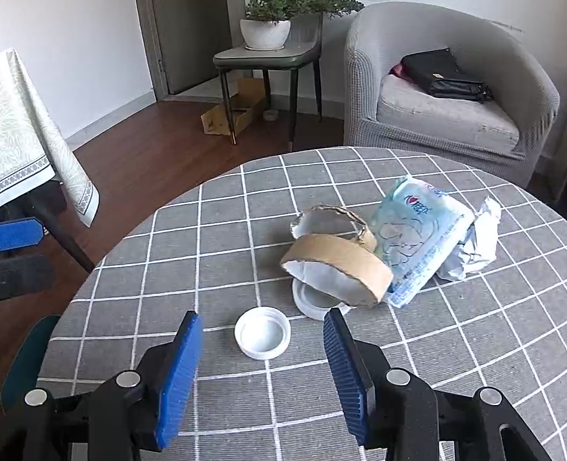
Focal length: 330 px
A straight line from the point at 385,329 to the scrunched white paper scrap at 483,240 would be 0.082 meters long.
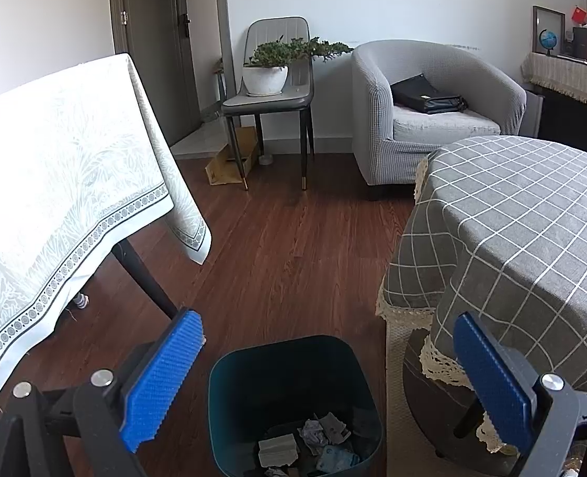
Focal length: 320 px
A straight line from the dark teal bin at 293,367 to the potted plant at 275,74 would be 1.270 meters long.
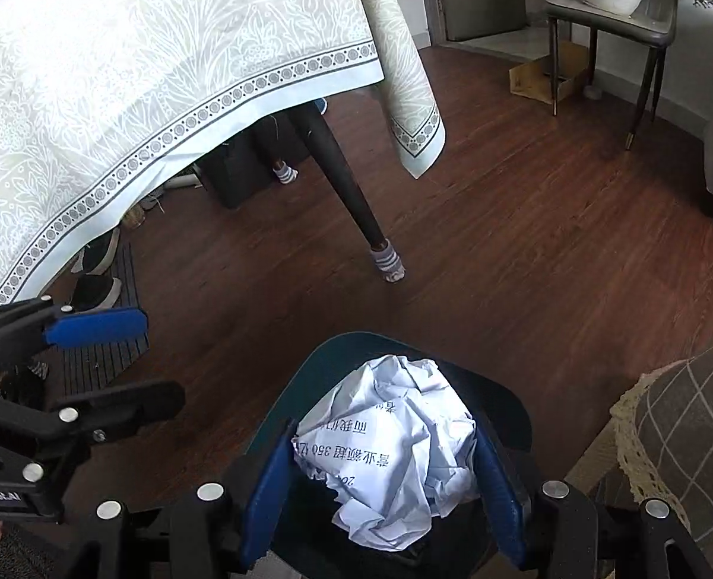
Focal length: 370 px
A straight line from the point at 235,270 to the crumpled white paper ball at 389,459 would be 0.872 meters long.
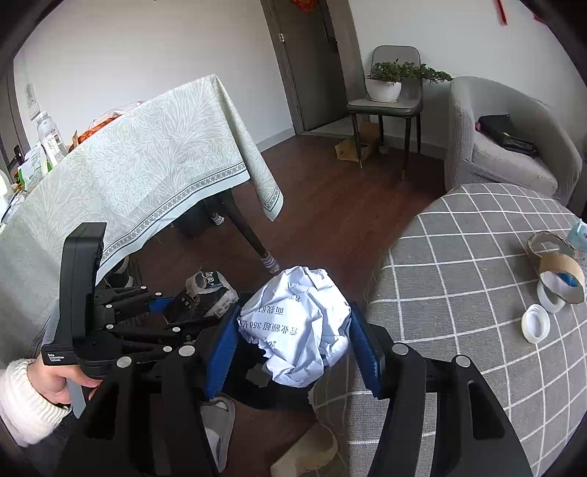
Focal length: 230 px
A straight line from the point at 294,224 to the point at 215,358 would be 1.031 meters long.
